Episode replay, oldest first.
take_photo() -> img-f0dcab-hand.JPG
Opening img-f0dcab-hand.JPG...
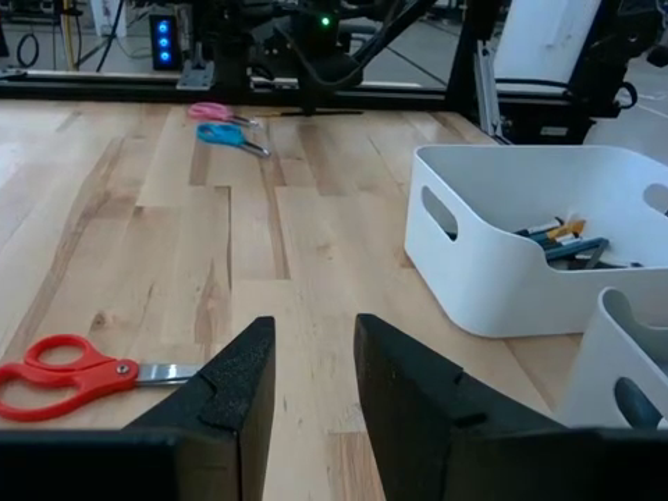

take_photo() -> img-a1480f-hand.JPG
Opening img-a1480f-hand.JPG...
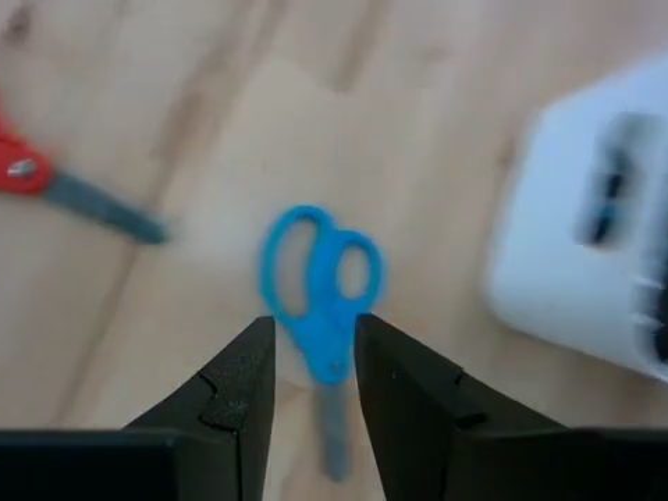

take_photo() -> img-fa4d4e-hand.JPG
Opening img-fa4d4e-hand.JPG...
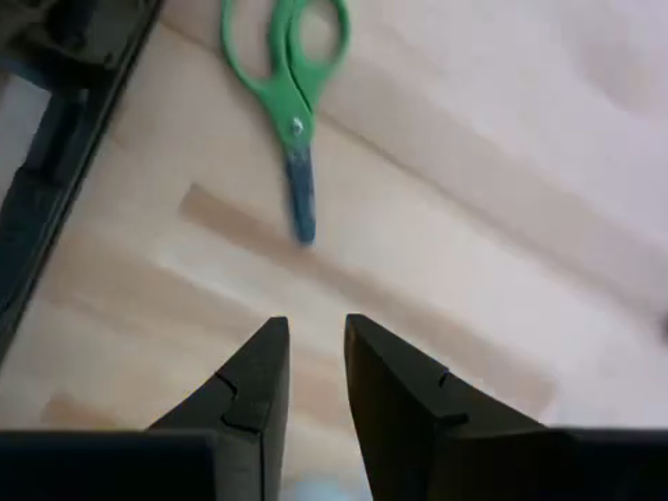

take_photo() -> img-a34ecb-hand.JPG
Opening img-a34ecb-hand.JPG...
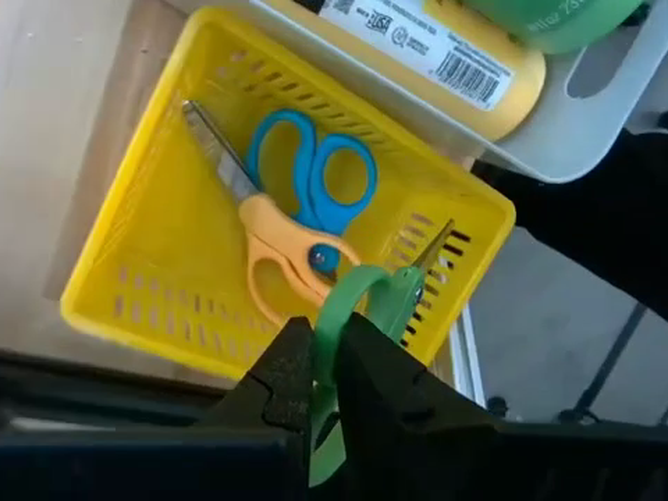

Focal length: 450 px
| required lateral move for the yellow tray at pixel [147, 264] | left |
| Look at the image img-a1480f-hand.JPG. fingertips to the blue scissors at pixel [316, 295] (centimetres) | 9 |
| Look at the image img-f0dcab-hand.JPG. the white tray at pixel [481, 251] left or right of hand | right |
